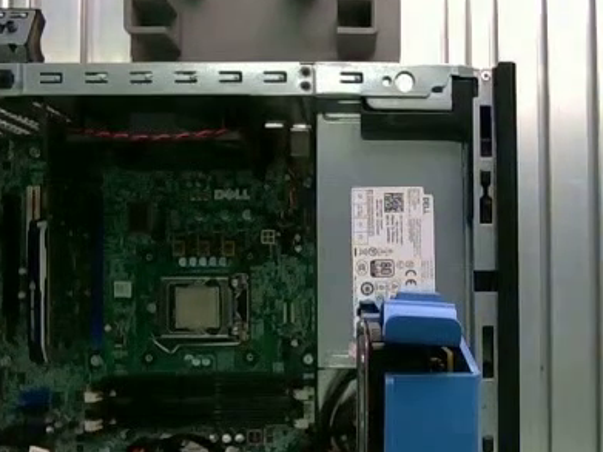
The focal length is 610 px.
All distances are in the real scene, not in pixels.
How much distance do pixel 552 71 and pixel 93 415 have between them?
432 mm

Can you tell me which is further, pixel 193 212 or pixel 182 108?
pixel 193 212

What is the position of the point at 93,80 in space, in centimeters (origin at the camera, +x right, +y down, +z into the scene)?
(-10.1, -7.1, 31.8)

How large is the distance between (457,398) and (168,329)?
1.184 feet

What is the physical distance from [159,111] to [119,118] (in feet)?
0.069

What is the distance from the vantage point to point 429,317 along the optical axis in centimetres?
12.6

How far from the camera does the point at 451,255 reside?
310 millimetres

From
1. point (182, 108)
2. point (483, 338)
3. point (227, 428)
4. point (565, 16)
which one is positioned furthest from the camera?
point (565, 16)

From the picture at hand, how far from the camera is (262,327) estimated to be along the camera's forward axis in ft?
1.491

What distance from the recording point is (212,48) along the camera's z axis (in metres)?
0.486

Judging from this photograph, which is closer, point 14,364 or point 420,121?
point 420,121

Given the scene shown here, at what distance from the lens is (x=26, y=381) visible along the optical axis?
18.31 inches

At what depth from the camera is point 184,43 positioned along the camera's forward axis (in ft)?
1.600

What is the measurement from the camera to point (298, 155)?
45.1 cm

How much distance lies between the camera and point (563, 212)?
0.461 m

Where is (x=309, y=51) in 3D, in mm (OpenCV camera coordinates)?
(7, -133, 481)

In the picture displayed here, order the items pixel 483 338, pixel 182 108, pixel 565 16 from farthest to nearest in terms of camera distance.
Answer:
pixel 565 16 > pixel 182 108 > pixel 483 338

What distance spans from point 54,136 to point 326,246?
0.203m

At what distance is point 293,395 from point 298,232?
0.396 ft

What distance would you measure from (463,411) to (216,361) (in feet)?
1.156

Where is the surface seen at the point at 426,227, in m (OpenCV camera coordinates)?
(0.065, 0.001, 0.312)

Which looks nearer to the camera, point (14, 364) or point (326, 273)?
point (326, 273)

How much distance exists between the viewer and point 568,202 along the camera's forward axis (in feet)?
1.514
